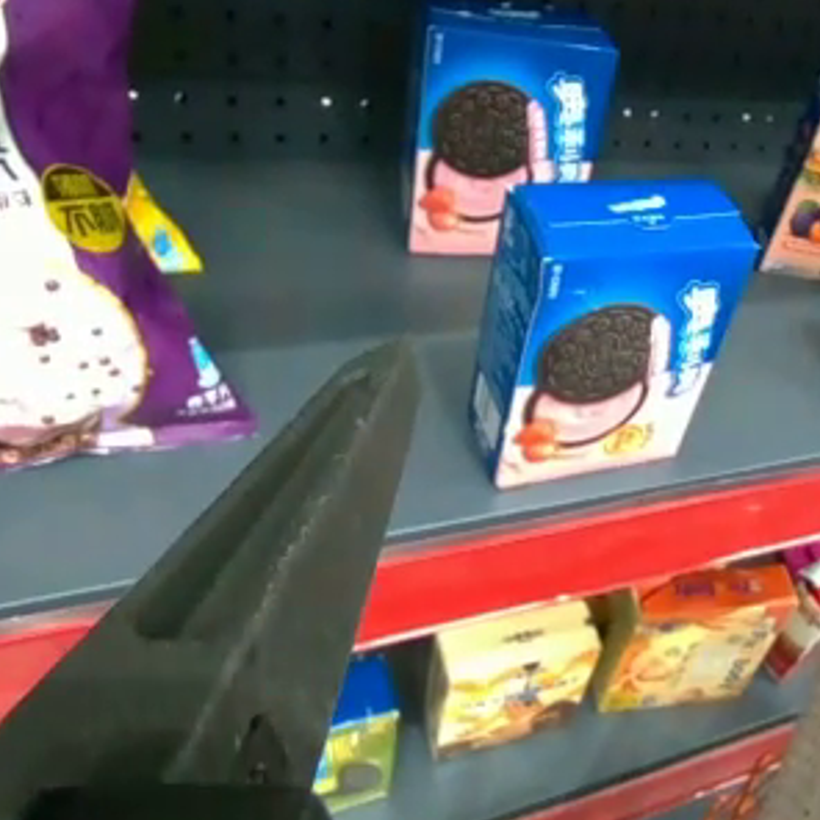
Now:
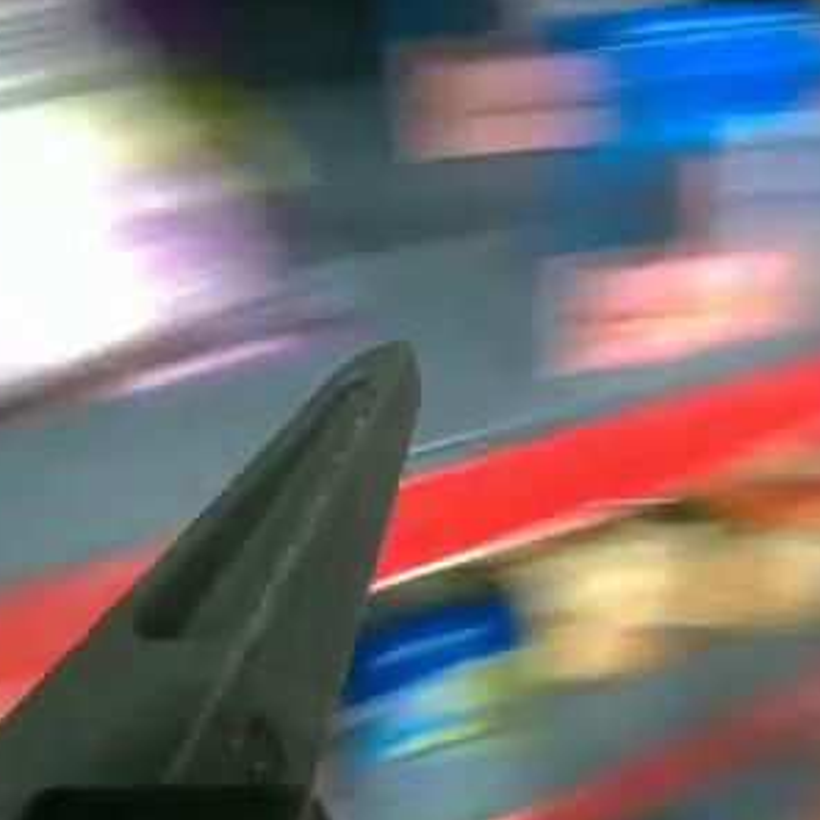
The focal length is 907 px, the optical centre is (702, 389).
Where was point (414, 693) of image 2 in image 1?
hidden
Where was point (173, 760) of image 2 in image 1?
on the gripper
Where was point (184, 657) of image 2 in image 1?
on the gripper
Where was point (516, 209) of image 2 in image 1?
[436, 311]
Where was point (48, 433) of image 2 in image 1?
out of view
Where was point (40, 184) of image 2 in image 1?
out of view
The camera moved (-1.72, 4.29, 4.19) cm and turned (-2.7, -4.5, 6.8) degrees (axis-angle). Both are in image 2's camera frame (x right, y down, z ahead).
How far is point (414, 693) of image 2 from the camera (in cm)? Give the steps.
Same point in image 1: hidden, so can't triangulate
Estimated depth ≈ 60.0 cm
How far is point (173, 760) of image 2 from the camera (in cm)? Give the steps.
Same point in image 1: it moves with the camera, so can't triangulate
Estimated depth ≈ 6.4 cm
